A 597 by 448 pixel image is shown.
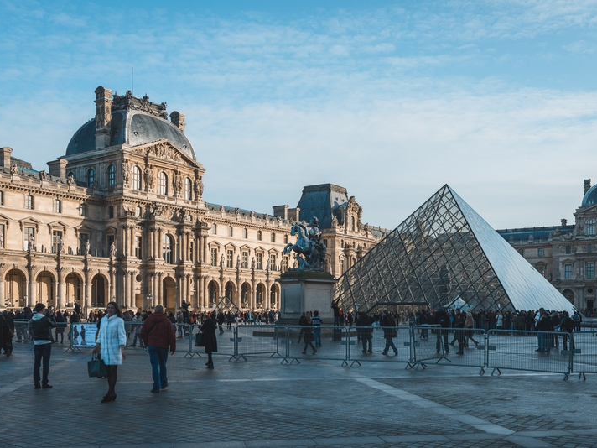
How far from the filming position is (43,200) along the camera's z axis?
182ft

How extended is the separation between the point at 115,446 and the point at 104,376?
3.83 m

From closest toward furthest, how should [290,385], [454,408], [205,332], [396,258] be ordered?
[454,408] < [290,385] < [205,332] < [396,258]

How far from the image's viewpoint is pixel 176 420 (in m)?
9.53

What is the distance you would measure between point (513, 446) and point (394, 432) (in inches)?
55.6

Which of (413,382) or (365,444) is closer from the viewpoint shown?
(365,444)

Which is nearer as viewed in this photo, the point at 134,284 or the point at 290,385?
the point at 290,385

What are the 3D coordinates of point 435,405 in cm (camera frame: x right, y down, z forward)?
(199, 264, 1081)

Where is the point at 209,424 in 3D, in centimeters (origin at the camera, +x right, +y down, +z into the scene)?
(-110, 248, 921)

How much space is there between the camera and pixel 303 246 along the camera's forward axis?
27.2 meters

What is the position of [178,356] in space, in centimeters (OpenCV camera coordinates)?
(-336, 369, 2085)

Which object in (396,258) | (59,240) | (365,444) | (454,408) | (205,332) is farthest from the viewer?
(59,240)

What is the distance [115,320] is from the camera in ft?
38.5

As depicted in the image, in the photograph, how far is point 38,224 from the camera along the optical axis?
2165 inches

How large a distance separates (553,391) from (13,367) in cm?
1207

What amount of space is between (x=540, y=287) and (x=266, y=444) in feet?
137

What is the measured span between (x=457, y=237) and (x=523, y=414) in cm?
3542

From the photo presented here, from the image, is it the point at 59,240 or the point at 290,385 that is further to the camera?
the point at 59,240

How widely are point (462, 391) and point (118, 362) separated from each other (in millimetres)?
5668

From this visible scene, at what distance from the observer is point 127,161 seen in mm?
59253

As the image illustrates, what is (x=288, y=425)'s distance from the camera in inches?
361

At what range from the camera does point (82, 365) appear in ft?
59.8

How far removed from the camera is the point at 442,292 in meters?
42.8
